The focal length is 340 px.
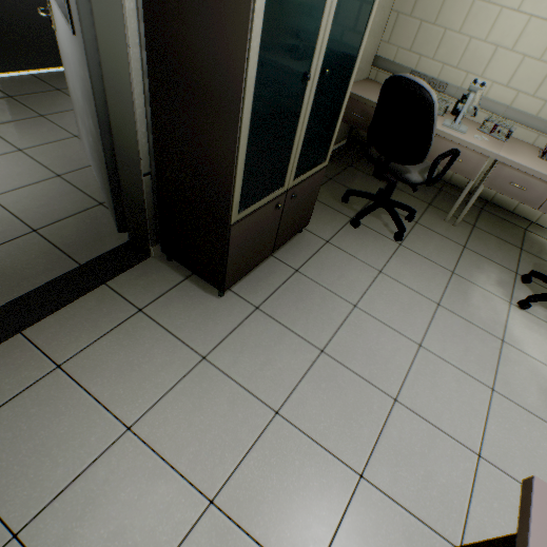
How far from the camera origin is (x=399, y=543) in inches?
53.9

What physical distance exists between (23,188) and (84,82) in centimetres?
113

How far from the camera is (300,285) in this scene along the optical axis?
2.42 meters

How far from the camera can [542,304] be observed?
9.18ft

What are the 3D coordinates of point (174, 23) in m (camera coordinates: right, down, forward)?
(-0.38, -0.95, 1.38)

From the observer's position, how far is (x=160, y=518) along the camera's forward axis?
1296 millimetres

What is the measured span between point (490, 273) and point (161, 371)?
9.37 ft

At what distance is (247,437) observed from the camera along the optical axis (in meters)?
1.58

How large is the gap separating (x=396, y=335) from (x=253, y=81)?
1716mm

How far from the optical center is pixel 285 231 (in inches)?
96.7

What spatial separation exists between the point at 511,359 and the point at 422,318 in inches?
25.7

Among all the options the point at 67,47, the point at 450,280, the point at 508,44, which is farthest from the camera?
the point at 508,44

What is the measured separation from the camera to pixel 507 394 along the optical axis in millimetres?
2048

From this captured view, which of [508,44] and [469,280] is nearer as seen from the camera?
[469,280]

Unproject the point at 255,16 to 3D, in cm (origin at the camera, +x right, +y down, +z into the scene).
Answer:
(-6, -85, 120)

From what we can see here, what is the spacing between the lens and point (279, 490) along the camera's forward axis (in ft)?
4.72

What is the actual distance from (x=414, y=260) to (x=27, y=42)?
4696mm

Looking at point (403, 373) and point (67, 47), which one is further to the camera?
point (67, 47)

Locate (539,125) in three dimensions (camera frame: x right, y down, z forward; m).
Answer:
(2.51, -1.38, 3.25)

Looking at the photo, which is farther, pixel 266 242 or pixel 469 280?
pixel 469 280

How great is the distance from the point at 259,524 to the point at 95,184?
8.79ft

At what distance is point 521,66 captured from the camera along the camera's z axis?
3.18 metres

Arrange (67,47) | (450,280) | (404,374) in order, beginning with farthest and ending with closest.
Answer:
(450,280)
(67,47)
(404,374)
